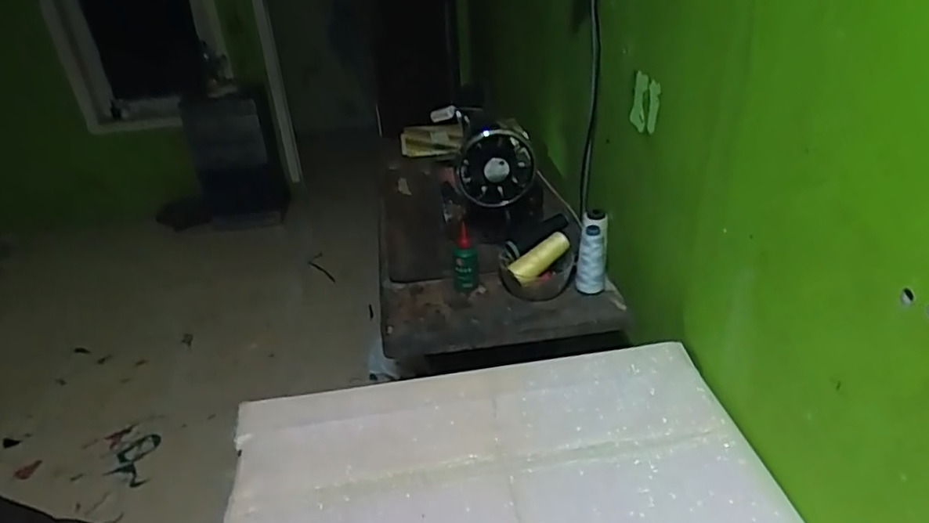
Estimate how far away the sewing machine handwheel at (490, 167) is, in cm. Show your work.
Edge pixels: (454, 167), (535, 167)
Actual size ≈ 13.9 cm
Size in pixels = 535 - 454 = 81 px
Focal length ≈ 600 px
Depth = focal length × actual size / size in pixels = 600 × 13.9 / 81 = 103.0 cm
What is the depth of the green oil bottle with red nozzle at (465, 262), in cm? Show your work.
Edge pixels: (462, 220), (466, 295)
Actual size ≈ 12.5 cm
Size in pixels = √((466 - 462)² + (295 - 220)²) = 75 px
Depth = focal length × actual size / size in pixels = 600 × 12.5 / 75 = 100.0 cm
